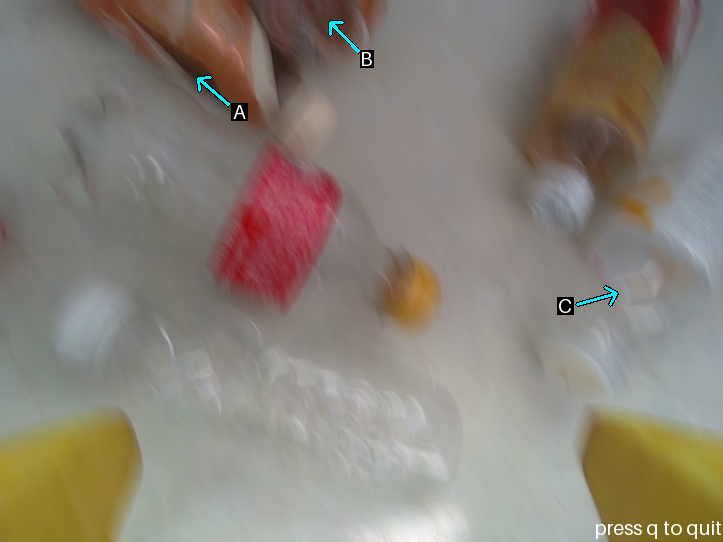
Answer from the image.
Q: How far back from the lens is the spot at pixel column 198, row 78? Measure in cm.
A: That's 20.2 cm.
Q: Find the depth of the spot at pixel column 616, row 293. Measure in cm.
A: The camera is 23.7 cm from the spot at pixel column 616, row 293.
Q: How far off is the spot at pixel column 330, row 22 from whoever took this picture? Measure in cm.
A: 21.5 cm from the camera.
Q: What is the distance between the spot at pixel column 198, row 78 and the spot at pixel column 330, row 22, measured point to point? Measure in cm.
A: Just about 7.0 cm.
